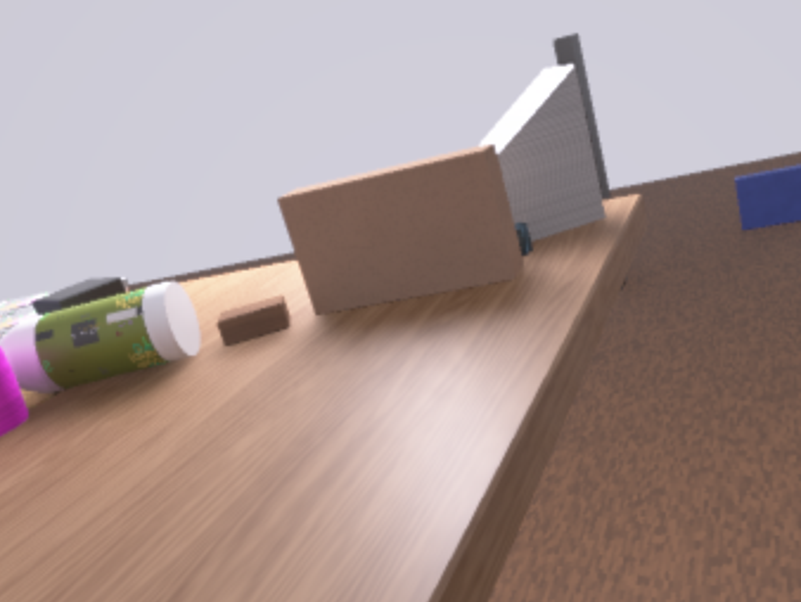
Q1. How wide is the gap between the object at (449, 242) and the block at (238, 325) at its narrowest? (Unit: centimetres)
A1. about 1.8 cm

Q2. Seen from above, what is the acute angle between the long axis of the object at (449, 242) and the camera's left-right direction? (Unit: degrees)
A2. about 19°

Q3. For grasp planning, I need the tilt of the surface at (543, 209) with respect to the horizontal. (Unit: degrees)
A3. about 90°

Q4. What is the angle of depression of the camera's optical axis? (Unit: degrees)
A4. about 14°

